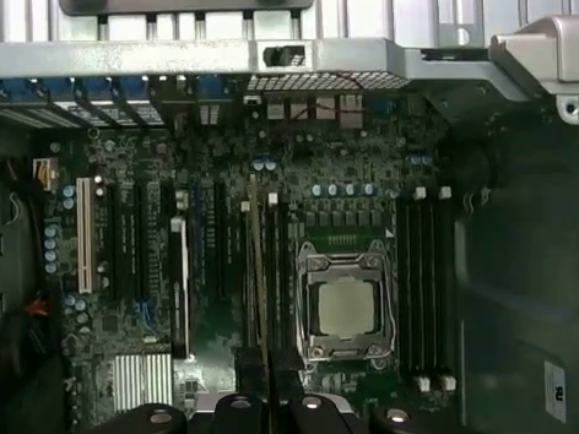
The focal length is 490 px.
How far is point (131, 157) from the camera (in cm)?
37.7
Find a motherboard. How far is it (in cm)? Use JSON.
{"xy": [277, 226], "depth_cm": 38.2}
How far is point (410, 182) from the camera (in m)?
0.387
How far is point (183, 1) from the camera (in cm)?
39.3
